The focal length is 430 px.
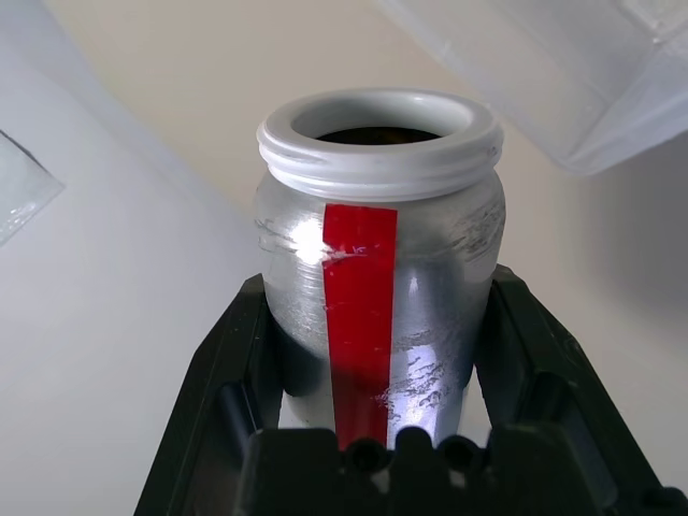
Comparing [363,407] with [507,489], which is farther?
[363,407]

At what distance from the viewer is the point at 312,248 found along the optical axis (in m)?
0.07

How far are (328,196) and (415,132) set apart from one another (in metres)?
0.04

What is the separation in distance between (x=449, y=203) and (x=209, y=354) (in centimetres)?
5.3

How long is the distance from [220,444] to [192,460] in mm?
10

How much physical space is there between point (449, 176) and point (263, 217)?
3.5 centimetres

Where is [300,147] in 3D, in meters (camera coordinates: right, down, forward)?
(-0.007, -0.018, 0.070)

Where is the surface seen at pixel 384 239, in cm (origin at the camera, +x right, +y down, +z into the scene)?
(0.6, -0.3, 6.8)

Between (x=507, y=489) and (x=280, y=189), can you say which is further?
(x=280, y=189)

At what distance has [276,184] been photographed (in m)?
0.08

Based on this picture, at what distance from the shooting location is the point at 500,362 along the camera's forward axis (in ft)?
0.28

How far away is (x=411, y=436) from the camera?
0.06 meters

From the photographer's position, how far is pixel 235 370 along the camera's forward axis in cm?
7.8

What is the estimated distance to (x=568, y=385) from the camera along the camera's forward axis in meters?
0.07

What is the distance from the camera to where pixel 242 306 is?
9.5 centimetres

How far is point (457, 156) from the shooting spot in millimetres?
67
